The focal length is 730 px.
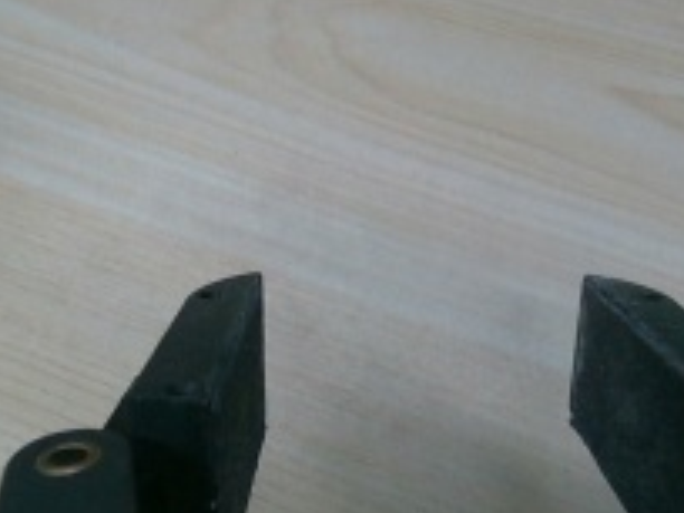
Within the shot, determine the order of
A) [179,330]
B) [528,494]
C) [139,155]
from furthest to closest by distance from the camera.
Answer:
[139,155] → [528,494] → [179,330]

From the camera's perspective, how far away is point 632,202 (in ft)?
0.480

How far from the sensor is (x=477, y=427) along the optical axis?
0.124 meters

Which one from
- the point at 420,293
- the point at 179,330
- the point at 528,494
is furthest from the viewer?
the point at 420,293

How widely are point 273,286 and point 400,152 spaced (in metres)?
0.041

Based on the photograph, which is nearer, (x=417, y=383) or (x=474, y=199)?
(x=417, y=383)

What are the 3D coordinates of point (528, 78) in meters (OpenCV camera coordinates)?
(0.042, -0.040, 0.165)

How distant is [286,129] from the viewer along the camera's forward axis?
16.2cm

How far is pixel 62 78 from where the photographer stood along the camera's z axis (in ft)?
0.571

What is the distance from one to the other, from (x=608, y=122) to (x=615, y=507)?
0.271 ft

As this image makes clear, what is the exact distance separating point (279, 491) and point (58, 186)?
82 millimetres

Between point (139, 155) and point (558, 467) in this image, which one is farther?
point (139, 155)

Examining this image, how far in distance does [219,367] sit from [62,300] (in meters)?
0.079

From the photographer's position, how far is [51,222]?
0.153 metres

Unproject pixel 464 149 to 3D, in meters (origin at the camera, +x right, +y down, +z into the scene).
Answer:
(0.026, -0.023, 0.156)

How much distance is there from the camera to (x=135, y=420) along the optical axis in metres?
0.070

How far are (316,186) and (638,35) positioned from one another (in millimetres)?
85

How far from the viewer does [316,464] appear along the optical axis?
12.3 centimetres

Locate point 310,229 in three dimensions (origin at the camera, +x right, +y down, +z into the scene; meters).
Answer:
(-0.006, -0.005, 0.148)

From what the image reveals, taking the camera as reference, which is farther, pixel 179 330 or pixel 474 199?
pixel 474 199

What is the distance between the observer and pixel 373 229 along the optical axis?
147 millimetres

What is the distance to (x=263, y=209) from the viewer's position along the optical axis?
0.496ft

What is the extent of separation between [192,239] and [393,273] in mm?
41
